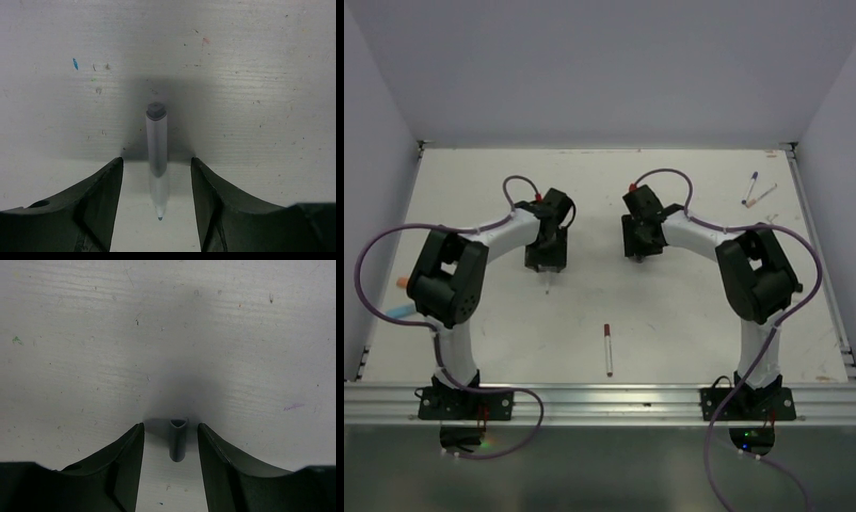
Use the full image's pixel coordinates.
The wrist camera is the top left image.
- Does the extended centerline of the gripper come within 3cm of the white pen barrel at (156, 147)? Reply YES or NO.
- YES.
